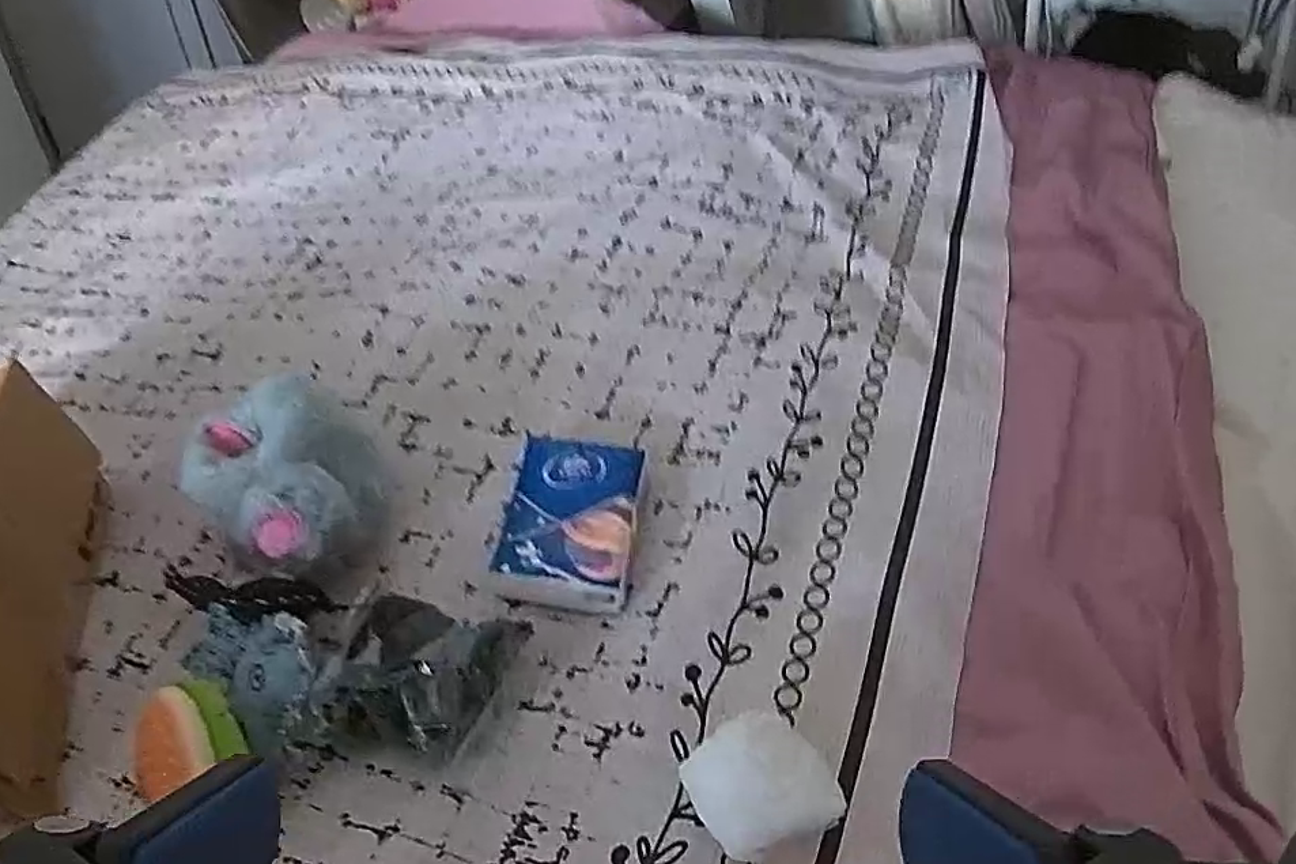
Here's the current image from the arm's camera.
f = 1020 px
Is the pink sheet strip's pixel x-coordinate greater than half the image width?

yes

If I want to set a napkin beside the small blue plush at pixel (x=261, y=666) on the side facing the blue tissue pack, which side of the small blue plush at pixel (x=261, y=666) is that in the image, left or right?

right

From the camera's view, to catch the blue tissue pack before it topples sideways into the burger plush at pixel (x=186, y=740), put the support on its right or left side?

left

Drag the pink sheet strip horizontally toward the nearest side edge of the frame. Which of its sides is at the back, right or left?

left

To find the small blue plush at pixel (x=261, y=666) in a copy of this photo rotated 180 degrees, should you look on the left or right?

right

